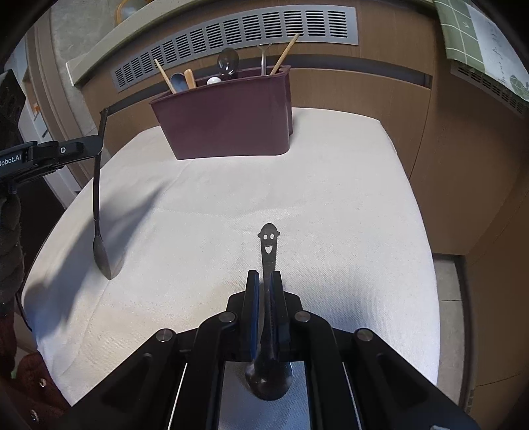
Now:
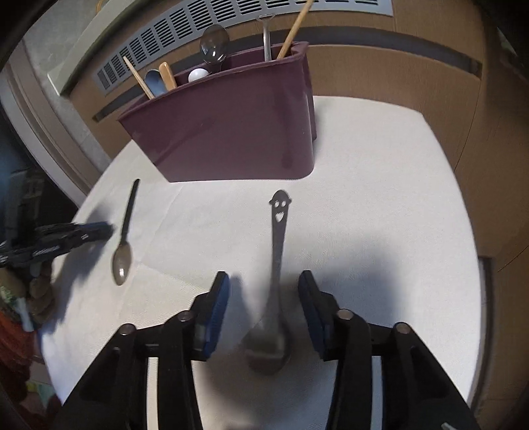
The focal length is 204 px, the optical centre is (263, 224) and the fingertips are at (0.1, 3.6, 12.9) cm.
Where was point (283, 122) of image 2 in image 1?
[268, 118]
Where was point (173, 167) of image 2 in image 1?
[185, 146]
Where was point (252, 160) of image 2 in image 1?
[244, 141]
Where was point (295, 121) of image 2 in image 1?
[276, 118]
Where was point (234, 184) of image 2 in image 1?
[230, 159]
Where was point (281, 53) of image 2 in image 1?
[273, 71]
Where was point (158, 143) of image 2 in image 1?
[177, 127]
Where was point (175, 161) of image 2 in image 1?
[188, 141]
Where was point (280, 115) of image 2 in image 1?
[267, 114]
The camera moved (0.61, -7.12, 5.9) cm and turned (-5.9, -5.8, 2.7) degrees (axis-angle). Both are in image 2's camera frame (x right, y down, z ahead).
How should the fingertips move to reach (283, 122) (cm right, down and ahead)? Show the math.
Same point in image 1: (268, 118)
Lens distortion: too large to triangulate
Estimated depth: about 12.6 cm
Right of the camera: about 1.4 cm
Down from the camera: about -7.0 cm
Offset = (right, down, depth) - fingertips = (1.4, -7.0, 12.6) - (0.1, 3.6, 12.9) = (1.3, -10.6, -0.3) cm
Between the fingers? no
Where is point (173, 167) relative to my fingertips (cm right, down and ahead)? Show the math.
Same point in image 1: (185, 146)
Lens distortion: too large to triangulate
Estimated depth: about 19.8 cm
Right of the camera: about -9.7 cm
Down from the camera: about -6.2 cm
Offset = (right, down, depth) - fingertips = (-9.7, -6.2, 19.8) - (0.1, 3.6, 12.9) = (-9.8, -9.8, 6.9) cm
Between the fingers? no
